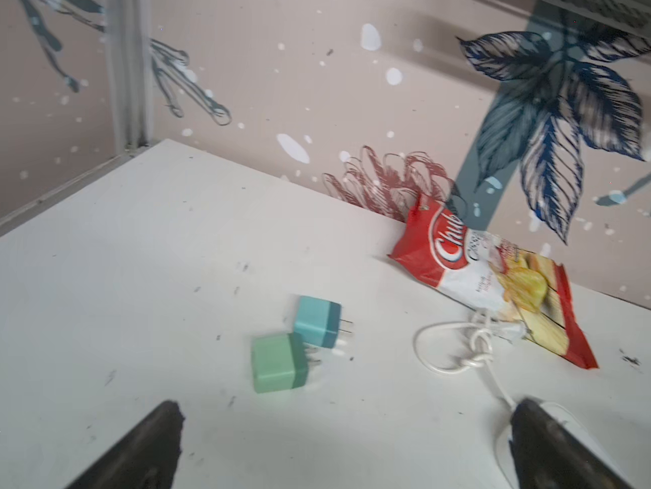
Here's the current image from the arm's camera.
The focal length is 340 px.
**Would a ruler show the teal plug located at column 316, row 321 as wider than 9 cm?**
No.

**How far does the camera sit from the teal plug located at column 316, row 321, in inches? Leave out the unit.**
13.5

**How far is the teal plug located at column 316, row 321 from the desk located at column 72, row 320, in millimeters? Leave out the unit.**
219

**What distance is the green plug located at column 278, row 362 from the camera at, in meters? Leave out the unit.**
0.298

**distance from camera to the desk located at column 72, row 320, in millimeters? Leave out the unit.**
303

